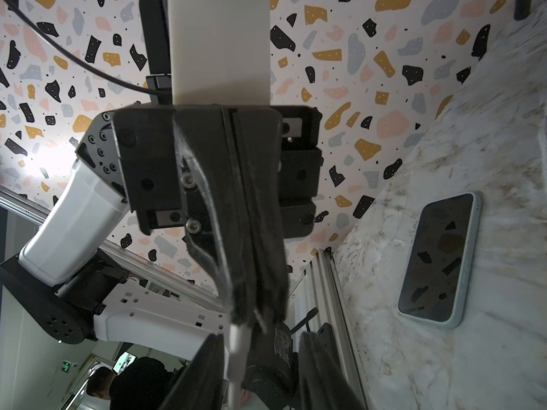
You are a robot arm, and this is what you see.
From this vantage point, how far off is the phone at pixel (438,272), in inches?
I'd estimate 10.8 in.
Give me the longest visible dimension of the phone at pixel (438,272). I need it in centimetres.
It measures roughly 14.7 cm.
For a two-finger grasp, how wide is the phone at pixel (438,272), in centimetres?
Roughly 7.0 cm.
